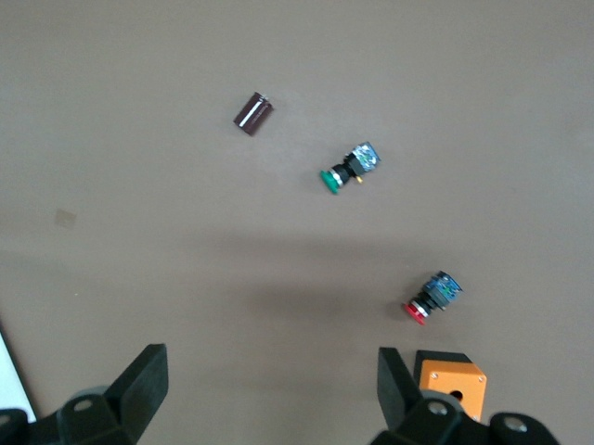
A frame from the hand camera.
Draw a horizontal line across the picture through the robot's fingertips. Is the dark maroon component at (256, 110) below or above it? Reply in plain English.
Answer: The dark maroon component at (256, 110) appears above the robot's fingertips in the picture.
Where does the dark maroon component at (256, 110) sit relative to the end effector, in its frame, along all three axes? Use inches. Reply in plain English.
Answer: That's 1.7 inches to the left, 6.8 inches up and 13.3 inches forward.
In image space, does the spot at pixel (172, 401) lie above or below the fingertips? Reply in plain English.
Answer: In the photo, the spot at pixel (172, 401) is below the fingertips.
